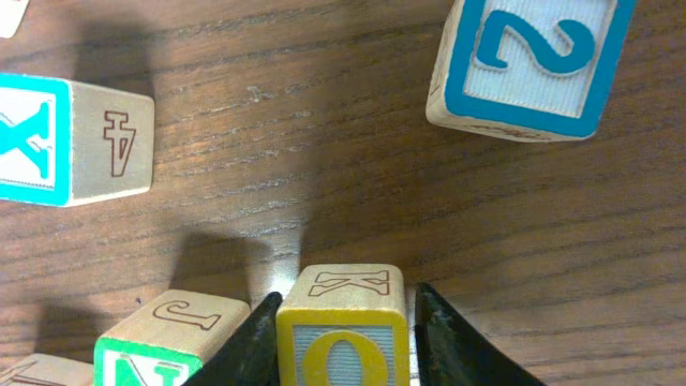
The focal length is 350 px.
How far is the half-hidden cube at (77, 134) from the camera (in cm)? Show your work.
Actual size ≈ 3.0 cm
Endpoints: (77, 83), (77, 204)
Size in the image = 204 - 83 = 121 px
Depth = focal length · actual size / size in the image = 350 · 3.0 / 121 = 8.7 cm
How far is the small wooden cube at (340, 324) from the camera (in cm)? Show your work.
Actual size ≈ 2.9 cm
Endpoints: (277, 324), (406, 324)
Size in the image = 406 - 277 = 129 px
Depth = focal length · actual size / size in the image = 350 · 2.9 / 129 = 7.9 cm
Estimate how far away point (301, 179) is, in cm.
10.8
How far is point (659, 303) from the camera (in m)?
0.100
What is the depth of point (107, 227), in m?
0.119
